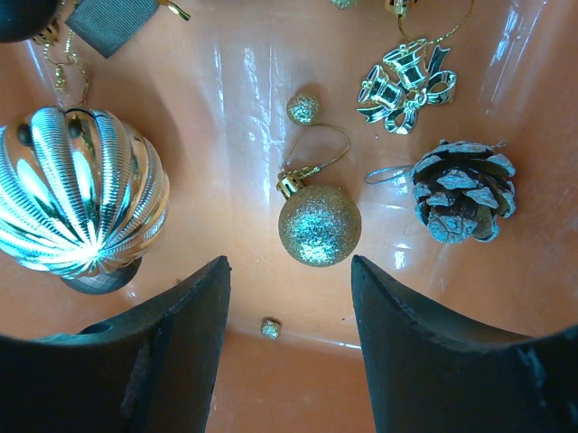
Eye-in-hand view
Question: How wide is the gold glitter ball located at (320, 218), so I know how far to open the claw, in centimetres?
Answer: About 3.7 centimetres.

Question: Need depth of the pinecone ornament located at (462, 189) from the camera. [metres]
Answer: About 0.124 metres.

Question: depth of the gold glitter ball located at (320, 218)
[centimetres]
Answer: About 14.9 centimetres.

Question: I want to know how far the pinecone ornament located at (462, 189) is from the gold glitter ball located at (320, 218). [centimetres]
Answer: About 5.6 centimetres.

